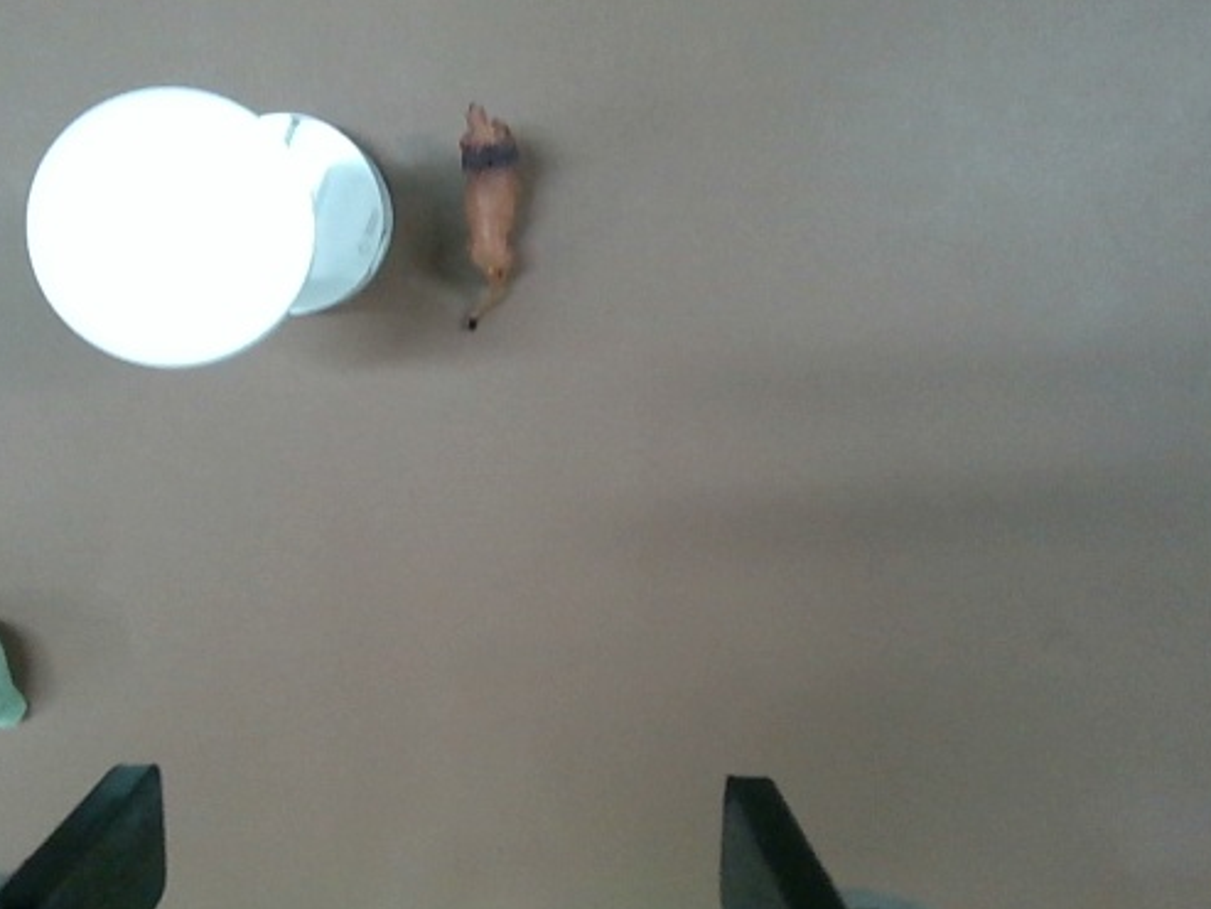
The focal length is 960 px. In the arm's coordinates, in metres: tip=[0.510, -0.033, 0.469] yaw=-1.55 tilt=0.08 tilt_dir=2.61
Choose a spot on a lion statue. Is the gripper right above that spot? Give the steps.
Lion statue: pixel (490, 202)
Where the gripper would land: (517, 454)
Error right in the picture: about -0.012 m
Error up in the picture: about 0.154 m
Picture right, in the arm's axes = (cos(yaw), sin(yaw)) = (cos(-1.55), sin(-1.55)) = (0.021, -1.000)
Picture up, in the arm's axes = (-sin(yaw), cos(yaw)) = (1.000, 0.021)
Move = error right * picture right + error up * picture up = -0.012 * (0.021, -1.000) + 0.154 * (1.000, 0.021) = (0.154, 0.015) m
Target = tip + move = (0.510, -0.033) + (0.154, 0.015) = (0.664, -0.018) m
Length of the move = sqrt(0.154^2 + 0.015^2) = 0.155 m
Lined up (within 0.02 m)? 0.155 >= 0.02, so no
